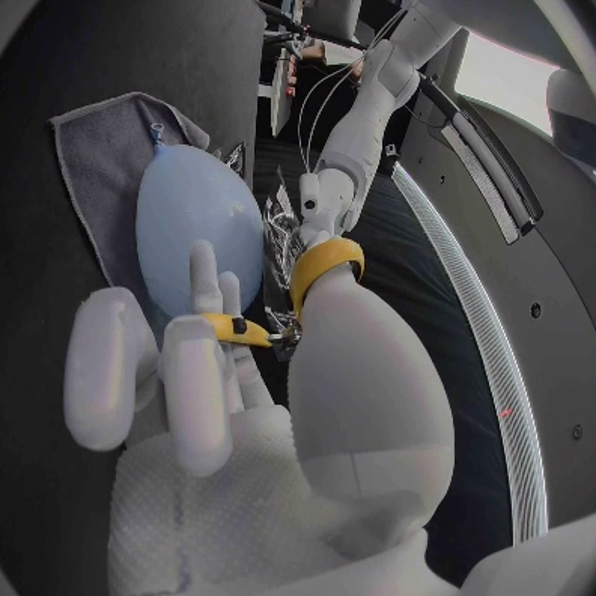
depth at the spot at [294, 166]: 1.96 m.
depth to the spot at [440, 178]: 1.66 m.
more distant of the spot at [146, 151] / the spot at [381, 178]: The spot at [381, 178].
